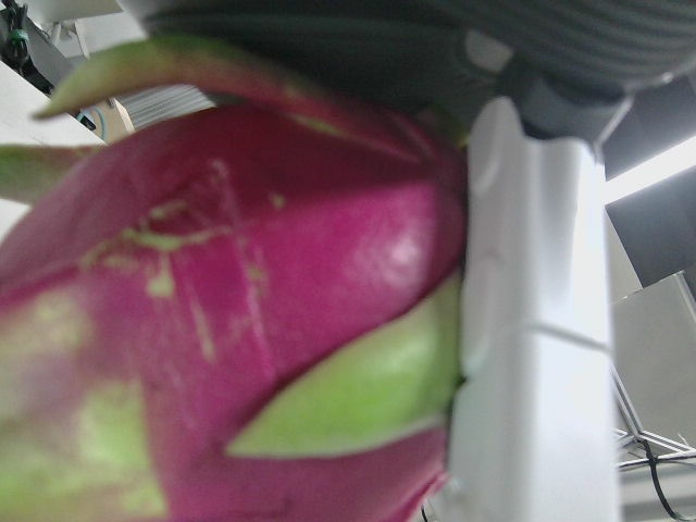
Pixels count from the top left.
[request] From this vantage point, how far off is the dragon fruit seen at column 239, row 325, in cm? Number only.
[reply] 6.6
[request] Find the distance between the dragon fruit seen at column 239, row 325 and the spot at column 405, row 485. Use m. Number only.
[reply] 0.036
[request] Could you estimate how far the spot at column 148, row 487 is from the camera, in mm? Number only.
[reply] 68
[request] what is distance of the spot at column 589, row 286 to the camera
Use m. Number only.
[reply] 0.064
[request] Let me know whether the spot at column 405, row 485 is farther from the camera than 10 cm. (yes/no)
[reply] no
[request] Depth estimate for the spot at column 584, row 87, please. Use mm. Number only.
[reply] 67
